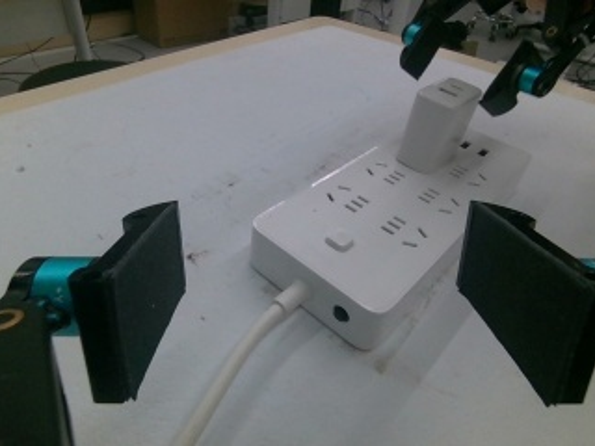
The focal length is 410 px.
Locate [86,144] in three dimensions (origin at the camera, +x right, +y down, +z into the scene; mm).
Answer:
(-169, -63, 317)

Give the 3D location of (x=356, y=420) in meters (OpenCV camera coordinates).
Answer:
(0.025, 0.084, 0.171)

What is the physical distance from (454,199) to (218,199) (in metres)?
0.15

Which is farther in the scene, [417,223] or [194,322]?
[417,223]

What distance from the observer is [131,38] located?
8.802ft

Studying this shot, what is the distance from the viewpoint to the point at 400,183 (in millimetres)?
261

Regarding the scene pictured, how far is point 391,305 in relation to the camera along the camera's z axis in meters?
0.18

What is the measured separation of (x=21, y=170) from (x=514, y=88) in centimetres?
33.3

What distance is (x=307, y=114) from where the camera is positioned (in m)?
0.40

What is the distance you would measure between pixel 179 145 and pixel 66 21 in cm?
176.5

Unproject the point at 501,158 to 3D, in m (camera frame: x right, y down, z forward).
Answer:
(0.150, -0.047, 0.301)

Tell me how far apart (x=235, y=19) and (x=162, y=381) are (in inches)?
134.07

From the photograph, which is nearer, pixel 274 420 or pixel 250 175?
pixel 274 420

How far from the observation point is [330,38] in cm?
61.2

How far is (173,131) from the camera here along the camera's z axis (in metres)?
0.35

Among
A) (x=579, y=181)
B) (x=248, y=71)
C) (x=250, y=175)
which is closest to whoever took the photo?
(x=250, y=175)

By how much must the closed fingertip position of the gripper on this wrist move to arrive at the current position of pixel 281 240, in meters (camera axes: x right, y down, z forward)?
(-0.015, 0.002, 0.093)

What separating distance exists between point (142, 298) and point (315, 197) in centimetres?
16.5

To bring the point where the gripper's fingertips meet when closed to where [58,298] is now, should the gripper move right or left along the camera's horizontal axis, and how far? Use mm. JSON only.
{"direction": "left", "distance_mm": 53}

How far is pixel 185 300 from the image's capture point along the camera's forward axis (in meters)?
0.21

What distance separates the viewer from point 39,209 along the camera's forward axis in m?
0.25

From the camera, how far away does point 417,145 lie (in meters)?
0.27

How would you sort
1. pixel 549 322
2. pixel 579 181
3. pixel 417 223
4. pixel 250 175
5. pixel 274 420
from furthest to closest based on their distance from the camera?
pixel 579 181 → pixel 250 175 → pixel 417 223 → pixel 274 420 → pixel 549 322

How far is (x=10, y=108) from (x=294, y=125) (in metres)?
0.26

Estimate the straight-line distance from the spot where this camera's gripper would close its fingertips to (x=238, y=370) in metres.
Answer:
0.09

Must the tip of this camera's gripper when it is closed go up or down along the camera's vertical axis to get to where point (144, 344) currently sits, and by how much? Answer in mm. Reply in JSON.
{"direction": "down", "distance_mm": 18}

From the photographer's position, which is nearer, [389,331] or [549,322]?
[549,322]
